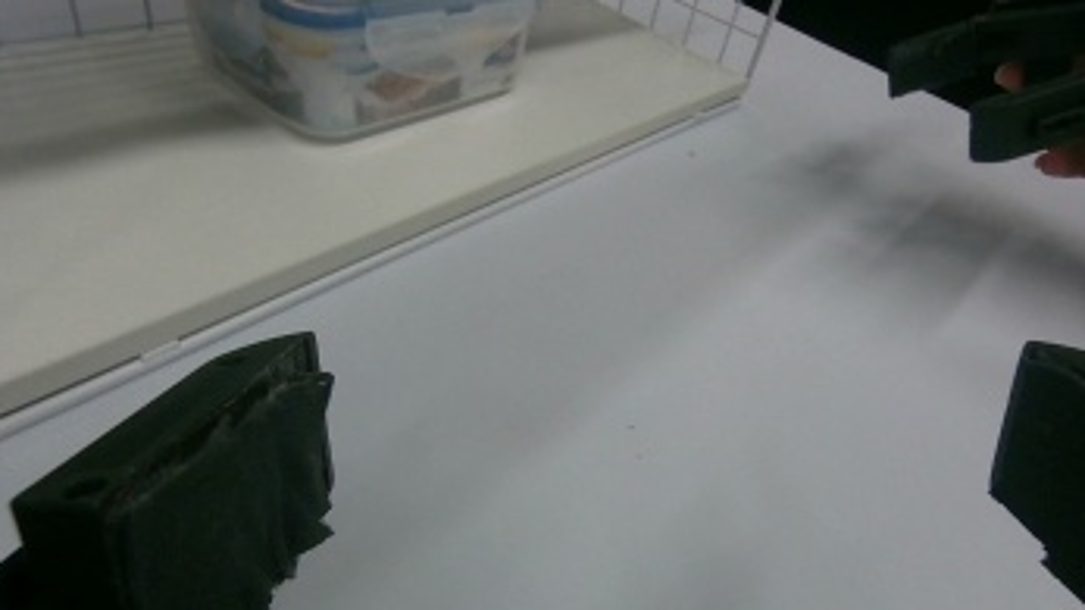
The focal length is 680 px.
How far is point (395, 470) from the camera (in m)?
0.175
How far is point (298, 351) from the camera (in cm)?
8.4
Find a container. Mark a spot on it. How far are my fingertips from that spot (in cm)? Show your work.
Where the fingertips would meet: at (655, 383), depth: about 11.4 cm
Container: at (361, 35), depth: about 22.4 cm
Forward = object depth - fingertip depth = 22.4 - 11.4 = 11.0 cm
Right of the fingertips: about -8.8 cm
Down from the fingertips: about -10.8 cm
Total distance = sqrt(forward^2 + right^2 + down^2) = sqrt(11.0^2 + (-8.8)^2 + (-10.8)^2) = 17.8 cm
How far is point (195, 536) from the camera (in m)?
0.062
